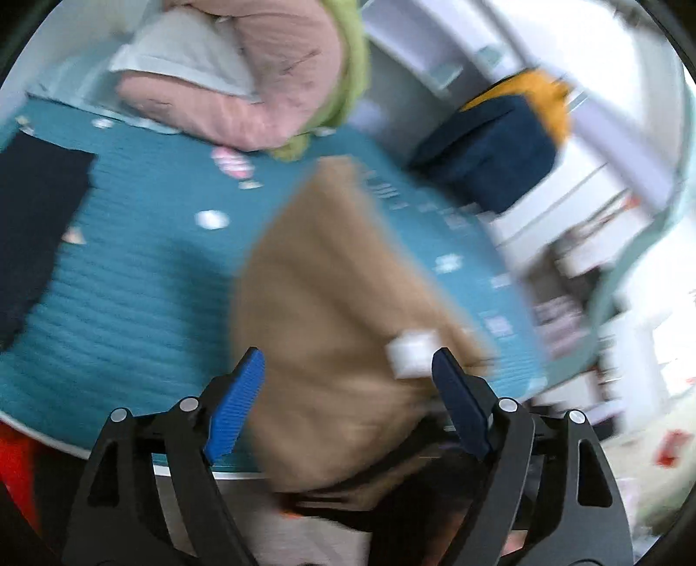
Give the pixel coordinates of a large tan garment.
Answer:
(330, 314)

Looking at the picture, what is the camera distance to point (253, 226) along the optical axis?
43.3 centimetres

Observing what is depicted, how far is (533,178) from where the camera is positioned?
96.3 centimetres

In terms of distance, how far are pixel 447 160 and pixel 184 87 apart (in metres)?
0.917

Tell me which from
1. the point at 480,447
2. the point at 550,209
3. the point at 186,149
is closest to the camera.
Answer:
the point at 480,447

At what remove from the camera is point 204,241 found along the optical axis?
0.353 meters

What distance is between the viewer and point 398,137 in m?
1.167

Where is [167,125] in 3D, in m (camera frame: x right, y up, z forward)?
(-0.378, 0.324, 0.392)

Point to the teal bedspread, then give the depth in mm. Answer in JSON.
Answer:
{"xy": [130, 278], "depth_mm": 250}

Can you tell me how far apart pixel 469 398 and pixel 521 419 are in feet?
0.069

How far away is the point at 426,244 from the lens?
836 mm

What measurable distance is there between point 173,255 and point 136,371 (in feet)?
0.544

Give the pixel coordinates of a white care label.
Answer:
(411, 355)

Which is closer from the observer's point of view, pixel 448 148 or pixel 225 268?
pixel 225 268

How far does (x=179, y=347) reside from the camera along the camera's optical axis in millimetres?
256

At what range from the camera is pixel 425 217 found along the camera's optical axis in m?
0.967

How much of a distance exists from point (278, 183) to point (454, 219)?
3.221ft

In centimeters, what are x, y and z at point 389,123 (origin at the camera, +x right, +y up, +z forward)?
(19.3, 74.5, 110.2)

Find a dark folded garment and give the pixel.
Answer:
(34, 209)

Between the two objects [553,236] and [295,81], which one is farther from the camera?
[553,236]

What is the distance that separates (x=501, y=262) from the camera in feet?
4.750
